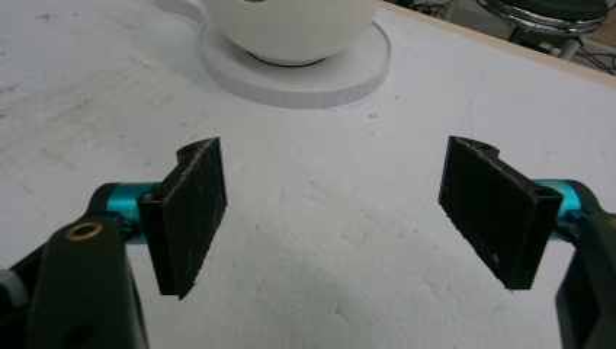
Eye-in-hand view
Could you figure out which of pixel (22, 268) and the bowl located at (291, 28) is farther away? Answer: the bowl located at (291, 28)
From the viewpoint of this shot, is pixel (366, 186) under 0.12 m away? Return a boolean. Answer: false
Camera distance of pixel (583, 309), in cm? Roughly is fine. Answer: 6 cm
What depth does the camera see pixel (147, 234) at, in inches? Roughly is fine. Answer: 3 in
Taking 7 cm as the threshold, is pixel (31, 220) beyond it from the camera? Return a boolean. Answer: true
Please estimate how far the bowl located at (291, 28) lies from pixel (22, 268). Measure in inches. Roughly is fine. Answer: 7 in
